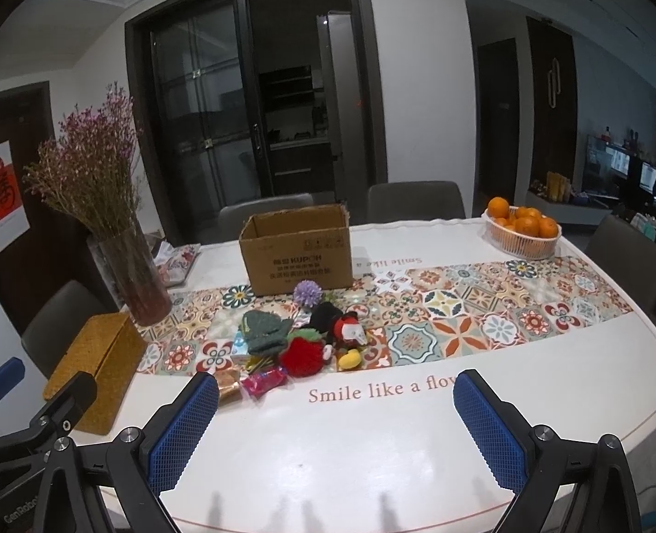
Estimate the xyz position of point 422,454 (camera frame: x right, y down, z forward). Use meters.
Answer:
(0.124, 0.245, 0.301)

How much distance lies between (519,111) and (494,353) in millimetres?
3097

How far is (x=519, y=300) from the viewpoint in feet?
1.732

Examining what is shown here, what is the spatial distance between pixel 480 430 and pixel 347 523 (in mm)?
289

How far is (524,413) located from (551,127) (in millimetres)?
3069

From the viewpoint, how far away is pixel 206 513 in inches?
9.55

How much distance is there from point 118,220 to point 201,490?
0.536 meters

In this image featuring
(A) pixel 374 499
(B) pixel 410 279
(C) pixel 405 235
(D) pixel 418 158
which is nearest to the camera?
(A) pixel 374 499

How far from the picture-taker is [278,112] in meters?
3.422

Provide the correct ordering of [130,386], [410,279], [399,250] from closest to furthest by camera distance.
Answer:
[130,386]
[410,279]
[399,250]

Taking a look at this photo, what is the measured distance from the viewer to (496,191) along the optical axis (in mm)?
2760

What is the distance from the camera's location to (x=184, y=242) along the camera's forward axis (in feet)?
6.585

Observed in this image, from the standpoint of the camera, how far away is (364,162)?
72.43 inches

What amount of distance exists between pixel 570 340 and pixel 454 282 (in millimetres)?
306

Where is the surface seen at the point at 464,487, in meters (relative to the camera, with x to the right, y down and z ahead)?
(0.171, 0.273, 0.245)

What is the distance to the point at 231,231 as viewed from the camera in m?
0.975

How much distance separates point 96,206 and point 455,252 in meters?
0.882

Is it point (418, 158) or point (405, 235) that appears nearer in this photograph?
point (405, 235)

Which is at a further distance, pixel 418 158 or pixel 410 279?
pixel 418 158

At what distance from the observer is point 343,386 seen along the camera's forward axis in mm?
418

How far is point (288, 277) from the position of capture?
2.055 ft

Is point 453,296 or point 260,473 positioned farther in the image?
point 453,296

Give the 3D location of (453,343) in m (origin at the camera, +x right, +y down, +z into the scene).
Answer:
(0.225, 0.135, 0.460)
